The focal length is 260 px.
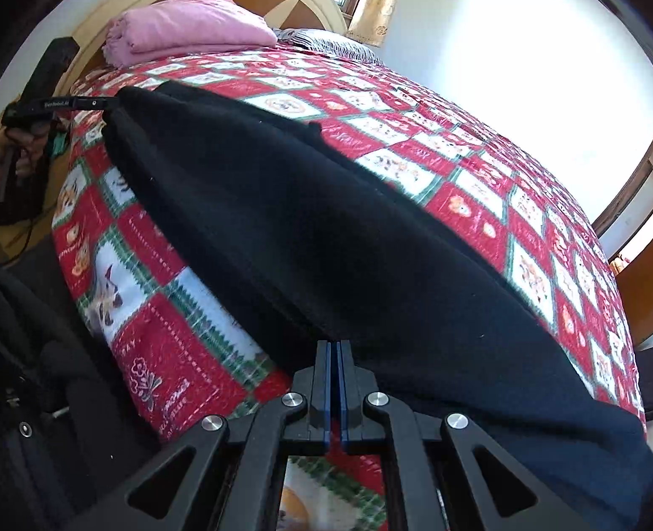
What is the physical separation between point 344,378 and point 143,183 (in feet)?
0.65

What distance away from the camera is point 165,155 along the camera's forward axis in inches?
6.65

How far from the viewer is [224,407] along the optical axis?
0.10m

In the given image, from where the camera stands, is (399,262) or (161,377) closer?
(161,377)

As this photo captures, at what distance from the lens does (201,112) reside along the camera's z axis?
0.18m

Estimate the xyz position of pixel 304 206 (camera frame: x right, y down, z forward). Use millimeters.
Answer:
(-13, -36, 153)

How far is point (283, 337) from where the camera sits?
0.12 m

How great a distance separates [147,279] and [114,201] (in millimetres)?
94

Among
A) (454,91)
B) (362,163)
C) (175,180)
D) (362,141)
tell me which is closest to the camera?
(175,180)

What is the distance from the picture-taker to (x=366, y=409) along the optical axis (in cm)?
7.0

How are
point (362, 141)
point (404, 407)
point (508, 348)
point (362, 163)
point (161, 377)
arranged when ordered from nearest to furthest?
point (404, 407) < point (161, 377) < point (508, 348) < point (362, 163) < point (362, 141)

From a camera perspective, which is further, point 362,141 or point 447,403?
point 362,141

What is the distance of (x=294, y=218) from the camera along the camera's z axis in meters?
0.15

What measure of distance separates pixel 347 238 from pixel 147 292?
4.86 inches

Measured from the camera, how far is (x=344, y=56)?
94.9cm

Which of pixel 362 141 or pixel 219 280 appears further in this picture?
pixel 362 141

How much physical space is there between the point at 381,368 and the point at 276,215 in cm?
10.5

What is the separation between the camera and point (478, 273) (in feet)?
0.49

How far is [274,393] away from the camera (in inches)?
4.47

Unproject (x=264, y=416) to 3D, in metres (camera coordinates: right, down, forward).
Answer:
(-0.018, 0.044, 0.065)

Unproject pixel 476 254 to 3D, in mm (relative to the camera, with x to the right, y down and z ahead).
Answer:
(126, -11, 192)

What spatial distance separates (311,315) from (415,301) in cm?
5.7

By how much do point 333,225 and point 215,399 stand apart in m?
0.11
